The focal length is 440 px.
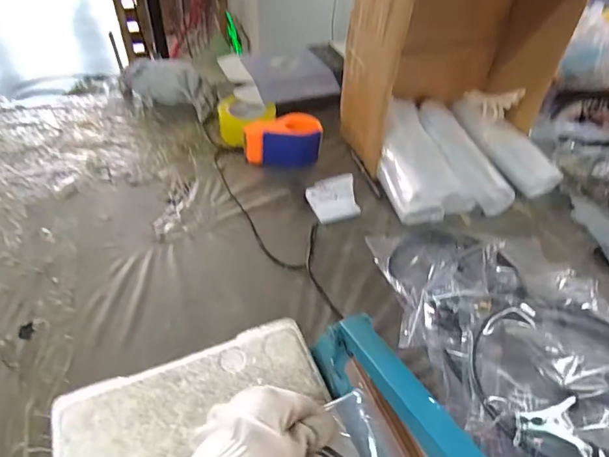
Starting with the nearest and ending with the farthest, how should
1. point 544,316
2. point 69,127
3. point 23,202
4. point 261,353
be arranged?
1. point 261,353
2. point 544,316
3. point 23,202
4. point 69,127

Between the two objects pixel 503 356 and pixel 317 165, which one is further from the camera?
pixel 317 165

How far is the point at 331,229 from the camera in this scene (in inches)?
30.32

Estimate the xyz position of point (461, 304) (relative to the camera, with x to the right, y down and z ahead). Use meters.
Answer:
(0.220, 0.106, 0.620)

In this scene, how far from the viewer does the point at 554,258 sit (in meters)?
0.734

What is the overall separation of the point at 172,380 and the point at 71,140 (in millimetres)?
638

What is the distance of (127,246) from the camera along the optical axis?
28.56 inches

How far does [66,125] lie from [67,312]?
494 mm

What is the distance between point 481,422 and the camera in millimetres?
500

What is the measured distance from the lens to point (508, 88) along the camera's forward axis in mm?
905

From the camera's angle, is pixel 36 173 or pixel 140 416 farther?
pixel 36 173

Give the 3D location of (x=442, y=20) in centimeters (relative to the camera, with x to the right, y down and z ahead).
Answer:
(27.9, -42.2, 90.0)

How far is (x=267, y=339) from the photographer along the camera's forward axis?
54.3 cm

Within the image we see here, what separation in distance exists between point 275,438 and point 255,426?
0.055 ft

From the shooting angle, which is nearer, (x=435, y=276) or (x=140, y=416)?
(x=140, y=416)

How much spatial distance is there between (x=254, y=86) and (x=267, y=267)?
17.76 inches

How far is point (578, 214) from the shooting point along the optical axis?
814 millimetres

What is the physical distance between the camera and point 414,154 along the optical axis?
79.3 cm

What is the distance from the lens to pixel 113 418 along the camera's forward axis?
46.9 centimetres

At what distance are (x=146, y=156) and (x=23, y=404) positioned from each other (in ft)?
1.641

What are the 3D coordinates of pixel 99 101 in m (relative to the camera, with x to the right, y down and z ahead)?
(-0.464, -0.286, 1.003)

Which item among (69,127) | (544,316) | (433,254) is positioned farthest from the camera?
(69,127)
